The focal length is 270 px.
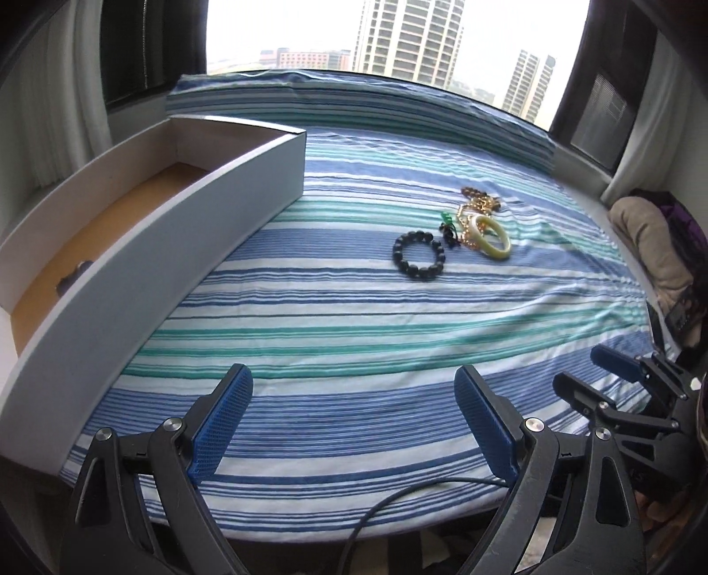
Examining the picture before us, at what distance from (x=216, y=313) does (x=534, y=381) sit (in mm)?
336

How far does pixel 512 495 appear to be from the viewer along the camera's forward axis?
4.4 centimetres

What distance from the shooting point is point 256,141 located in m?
0.317

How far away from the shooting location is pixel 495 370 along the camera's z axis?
24.1 cm

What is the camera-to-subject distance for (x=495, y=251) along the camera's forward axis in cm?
34.1

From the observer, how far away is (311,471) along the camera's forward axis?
17.0 centimetres

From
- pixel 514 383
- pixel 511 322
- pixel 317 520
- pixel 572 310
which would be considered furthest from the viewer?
pixel 572 310

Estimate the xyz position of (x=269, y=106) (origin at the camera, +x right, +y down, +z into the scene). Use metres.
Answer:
(-0.200, -0.455, 0.530)

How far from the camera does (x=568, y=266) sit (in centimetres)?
37.8

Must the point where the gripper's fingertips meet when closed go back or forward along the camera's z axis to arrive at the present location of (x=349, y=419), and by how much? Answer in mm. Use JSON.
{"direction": "forward", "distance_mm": 70}

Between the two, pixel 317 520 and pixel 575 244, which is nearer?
pixel 317 520

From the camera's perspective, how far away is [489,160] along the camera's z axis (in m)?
0.615

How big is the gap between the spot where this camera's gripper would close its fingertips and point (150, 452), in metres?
0.098

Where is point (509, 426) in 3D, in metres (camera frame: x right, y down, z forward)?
(0.050, 0.042, 0.069)

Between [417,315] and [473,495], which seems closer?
[473,495]

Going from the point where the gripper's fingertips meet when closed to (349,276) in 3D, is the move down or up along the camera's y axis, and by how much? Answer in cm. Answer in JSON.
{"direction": "up", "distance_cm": 5.3}

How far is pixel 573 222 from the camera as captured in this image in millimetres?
510

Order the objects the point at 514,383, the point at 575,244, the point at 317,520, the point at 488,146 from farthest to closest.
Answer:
1. the point at 488,146
2. the point at 575,244
3. the point at 514,383
4. the point at 317,520

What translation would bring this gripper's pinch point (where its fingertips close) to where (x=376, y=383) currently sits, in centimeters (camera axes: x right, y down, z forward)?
(2.1, 4.1, 9.2)

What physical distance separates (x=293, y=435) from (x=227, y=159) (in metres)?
0.393

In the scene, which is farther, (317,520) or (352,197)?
(352,197)

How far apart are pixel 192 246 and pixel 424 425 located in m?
0.263

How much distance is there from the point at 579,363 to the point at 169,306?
486mm

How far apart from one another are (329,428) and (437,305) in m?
0.168

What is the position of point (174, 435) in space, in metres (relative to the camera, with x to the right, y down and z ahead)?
(-0.054, 0.043, 0.062)

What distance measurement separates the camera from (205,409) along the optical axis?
0.077 meters

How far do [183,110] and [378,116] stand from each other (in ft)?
1.667
